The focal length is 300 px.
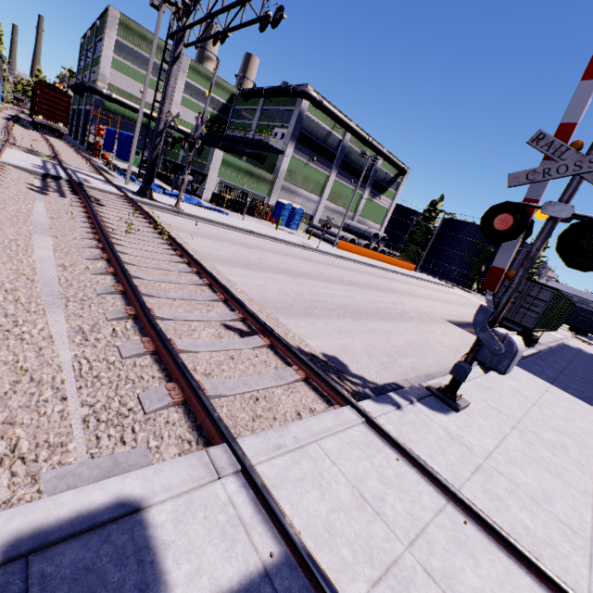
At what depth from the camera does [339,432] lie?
379 cm

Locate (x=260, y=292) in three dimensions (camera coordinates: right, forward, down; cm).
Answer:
(-108, 896, -13)

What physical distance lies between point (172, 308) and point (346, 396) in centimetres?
359

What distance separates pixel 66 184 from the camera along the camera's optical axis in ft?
41.3

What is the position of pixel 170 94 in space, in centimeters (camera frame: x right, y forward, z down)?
(-645, 1523, -1040)

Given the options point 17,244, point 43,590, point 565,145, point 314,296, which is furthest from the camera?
point 314,296

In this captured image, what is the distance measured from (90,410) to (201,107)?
48177 mm

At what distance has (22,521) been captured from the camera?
1.85 meters

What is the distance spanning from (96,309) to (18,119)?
57.8m

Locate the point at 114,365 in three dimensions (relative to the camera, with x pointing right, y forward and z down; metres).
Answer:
(-2.29, 3.73, 0.87)

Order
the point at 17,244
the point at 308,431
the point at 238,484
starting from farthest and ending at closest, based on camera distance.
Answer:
the point at 17,244, the point at 308,431, the point at 238,484

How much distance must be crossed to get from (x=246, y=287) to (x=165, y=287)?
9.01 feet

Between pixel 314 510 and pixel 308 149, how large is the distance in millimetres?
38603

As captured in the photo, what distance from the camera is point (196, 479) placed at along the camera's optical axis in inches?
98.5

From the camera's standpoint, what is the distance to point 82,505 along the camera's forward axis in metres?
2.04

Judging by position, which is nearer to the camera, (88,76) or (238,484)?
(238,484)

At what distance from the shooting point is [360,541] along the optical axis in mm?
2545

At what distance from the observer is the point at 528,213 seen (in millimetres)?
5062

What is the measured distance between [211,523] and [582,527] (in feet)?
15.5

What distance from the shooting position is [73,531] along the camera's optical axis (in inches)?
74.4

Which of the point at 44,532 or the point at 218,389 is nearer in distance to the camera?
the point at 44,532

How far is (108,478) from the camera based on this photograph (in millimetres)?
2266

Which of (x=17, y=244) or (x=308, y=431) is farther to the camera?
(x=17, y=244)
